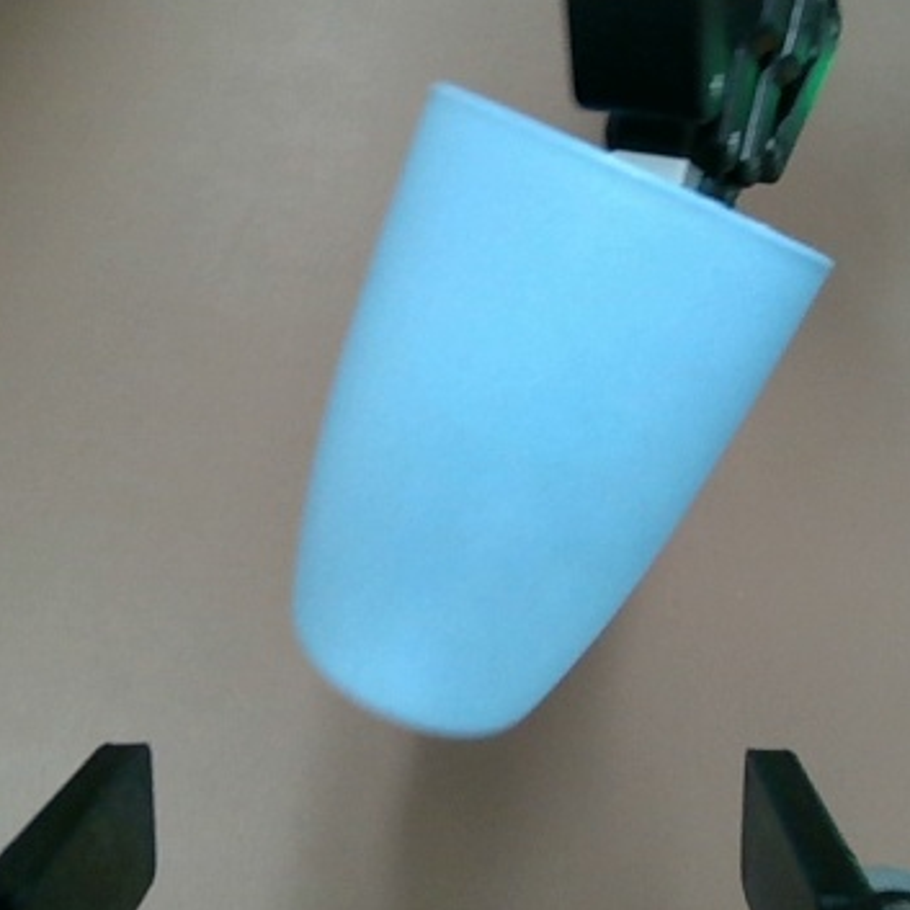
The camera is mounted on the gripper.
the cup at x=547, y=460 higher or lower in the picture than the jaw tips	higher
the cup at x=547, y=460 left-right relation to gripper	right
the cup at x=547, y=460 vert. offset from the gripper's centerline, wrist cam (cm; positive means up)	4.1
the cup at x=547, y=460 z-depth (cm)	22.3
